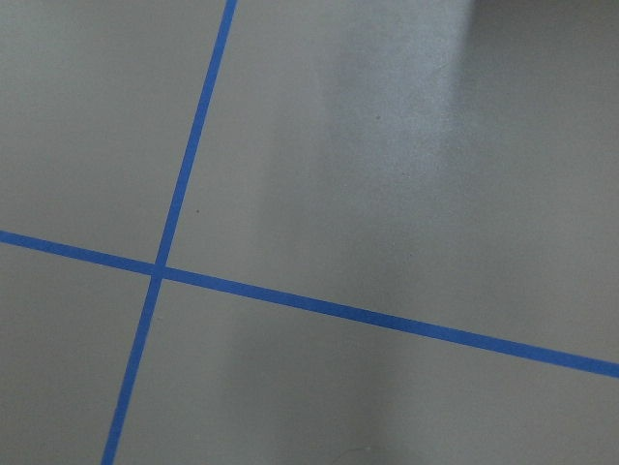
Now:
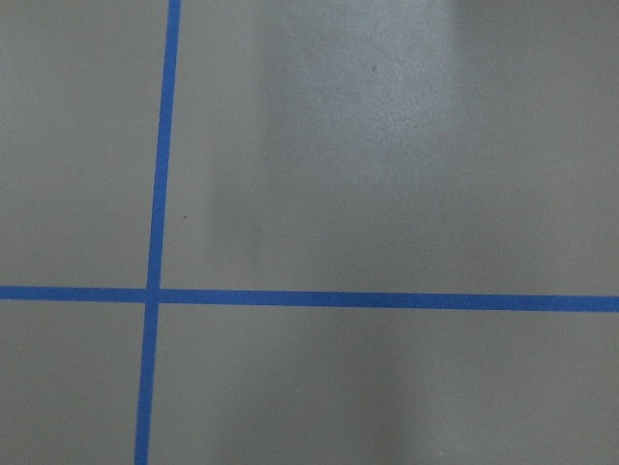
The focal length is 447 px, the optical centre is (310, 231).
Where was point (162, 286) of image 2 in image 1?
[168, 265]
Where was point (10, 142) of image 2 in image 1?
[65, 120]
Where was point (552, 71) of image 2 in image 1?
[526, 148]
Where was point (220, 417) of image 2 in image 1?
[194, 382]
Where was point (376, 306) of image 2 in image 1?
[340, 316]
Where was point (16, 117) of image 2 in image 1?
[74, 100]
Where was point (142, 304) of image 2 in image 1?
[148, 276]
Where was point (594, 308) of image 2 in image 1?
[520, 353]
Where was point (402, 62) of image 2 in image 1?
[403, 117]
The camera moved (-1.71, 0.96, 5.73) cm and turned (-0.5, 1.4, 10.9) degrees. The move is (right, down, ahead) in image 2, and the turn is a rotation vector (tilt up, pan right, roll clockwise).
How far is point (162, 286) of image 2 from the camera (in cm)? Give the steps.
Match in image 1: (168, 265)
Lens distortion: small
Without the rotation = (168, 265) rotated by (0.5, -1.4, -10.9) degrees = (165, 289)
Disparity in x = 165 - 162 = 3 px, too small to triangulate
Depth: about 32.2 cm
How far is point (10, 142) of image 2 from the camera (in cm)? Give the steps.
Match in image 1: (65, 120)
Lens distortion: small
Without the rotation = (65, 120) rotated by (0.5, -1.4, -10.9) degrees = (33, 164)
Disparity in x = 33 - 10 = 23 px
Pixels from centre = 33 - 310 = -277 px
Depth = (focal length * move right - pixels from centre * move ahead) / disparity = (447 * (-1.71) - (-277) * 5.73) / 23 = (-764.37 - (-1587.21)) / 23 = 822.84 / 23 = 35.8 cm
